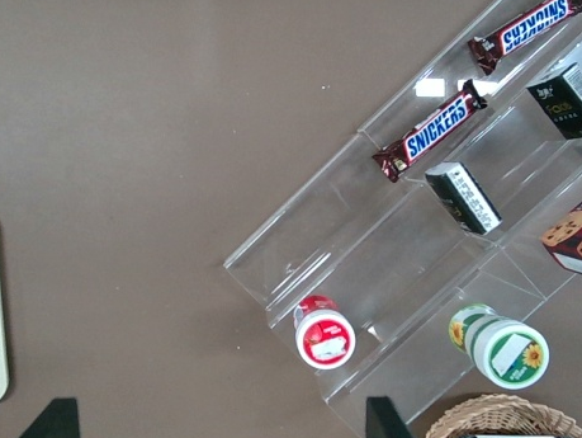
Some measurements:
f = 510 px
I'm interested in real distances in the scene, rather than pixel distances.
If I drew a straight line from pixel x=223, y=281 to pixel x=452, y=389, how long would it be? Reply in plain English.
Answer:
Pixel x=223, y=281 and pixel x=452, y=389 sit about 31.6 centimeters from each other.
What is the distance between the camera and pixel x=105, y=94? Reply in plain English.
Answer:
Pixel x=105, y=94 appears at a camera distance of 59.7 centimeters.
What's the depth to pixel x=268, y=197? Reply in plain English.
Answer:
The z-distance from the camera to pixel x=268, y=197 is 61.7 centimeters.
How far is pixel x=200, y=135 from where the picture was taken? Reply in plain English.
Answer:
The z-distance from the camera to pixel x=200, y=135 is 60.7 centimeters.
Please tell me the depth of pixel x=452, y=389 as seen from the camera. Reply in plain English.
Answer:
Pixel x=452, y=389 has a depth from the camera of 64.3 centimeters.
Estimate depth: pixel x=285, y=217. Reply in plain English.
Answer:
The z-distance from the camera to pixel x=285, y=217 is 61.7 centimeters.
